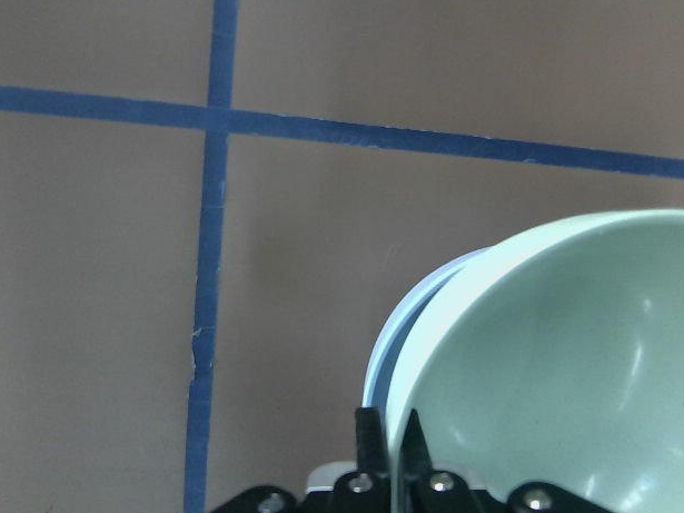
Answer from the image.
(1) Along the viewing direction, how far away is the spot at (226, 265) (cm)? Leave out the unit.
Solution: 23.2
(2) Along the viewing direction, how far away is the spot at (455, 266) (cm)? Leave out the unit.
Solution: 23.4
(3) Along the viewing direction, how far away is the spot at (59, 391) (cm)? Leave out the unit.
Solution: 23.2
(4) Along the viewing direction, how far away is the spot at (89, 90) (cm)? Leave out the unit.
Solution: 21.3
